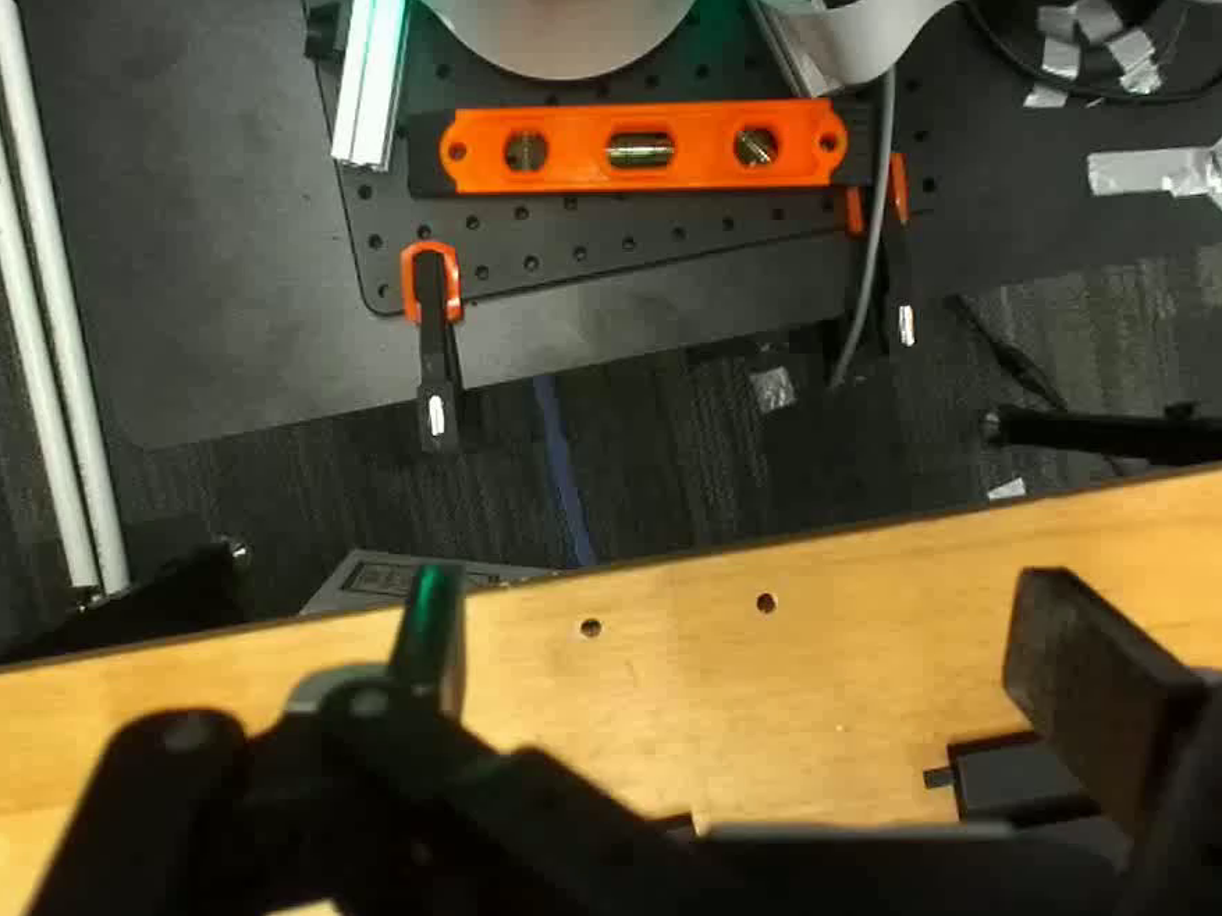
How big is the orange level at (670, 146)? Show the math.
True size ~ 20.4 cm
Edge pixels: (439, 151), (848, 143)
Size in the image = sqrt((848 - 439)**2 + (151 - 143)**2) = 409 px
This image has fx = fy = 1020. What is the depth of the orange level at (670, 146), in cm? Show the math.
Distance from the camera = focal length * true size / size in the image = 1020 * 20.4 / 409 = 50.9 cm
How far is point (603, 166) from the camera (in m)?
0.508
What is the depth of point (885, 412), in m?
1.512
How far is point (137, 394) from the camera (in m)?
0.555
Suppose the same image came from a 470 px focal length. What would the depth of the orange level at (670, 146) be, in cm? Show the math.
Distance from the camera = focal length * true size / size in the image = 470 * 20.4 / 409 = 23.4 cm
